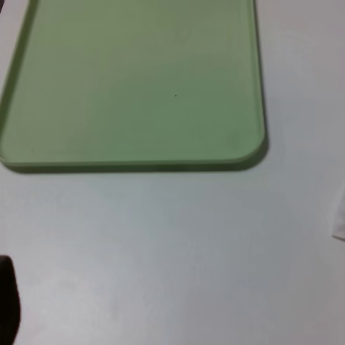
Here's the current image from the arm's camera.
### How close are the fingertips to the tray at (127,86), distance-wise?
32.0 cm

